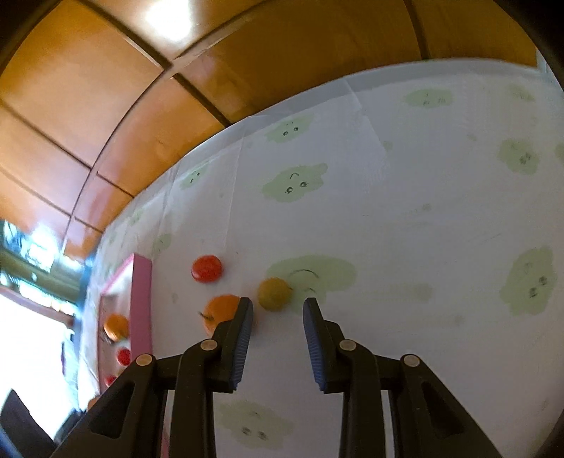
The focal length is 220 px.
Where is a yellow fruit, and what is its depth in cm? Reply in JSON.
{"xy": [274, 293], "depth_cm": 14.7}
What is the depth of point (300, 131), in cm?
23.1
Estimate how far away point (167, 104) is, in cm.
29.9
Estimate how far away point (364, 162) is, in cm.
17.1
